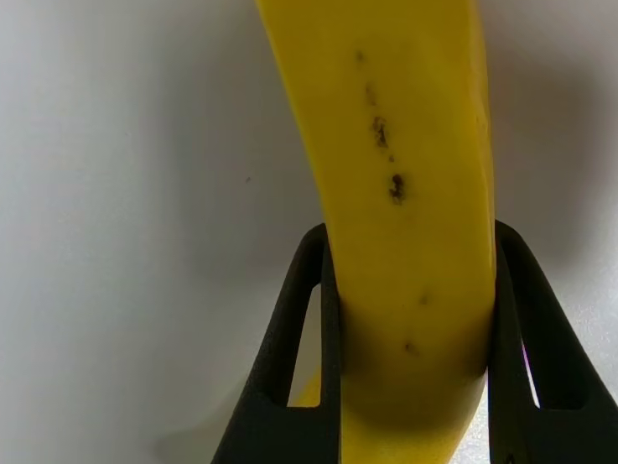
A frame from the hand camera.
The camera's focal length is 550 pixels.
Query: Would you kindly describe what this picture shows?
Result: A yellow banana with a few dark spots is between the black fingers of a gripper, above a pale surface.
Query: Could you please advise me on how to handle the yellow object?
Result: Grip the banana gently so that it doesn't get bruised or squashed.
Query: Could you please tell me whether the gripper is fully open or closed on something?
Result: Closed on a banana
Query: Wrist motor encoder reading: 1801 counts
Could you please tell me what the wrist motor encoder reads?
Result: 1801 counts
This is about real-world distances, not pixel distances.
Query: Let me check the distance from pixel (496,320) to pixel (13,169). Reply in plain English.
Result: Estimated: 4.5 in.
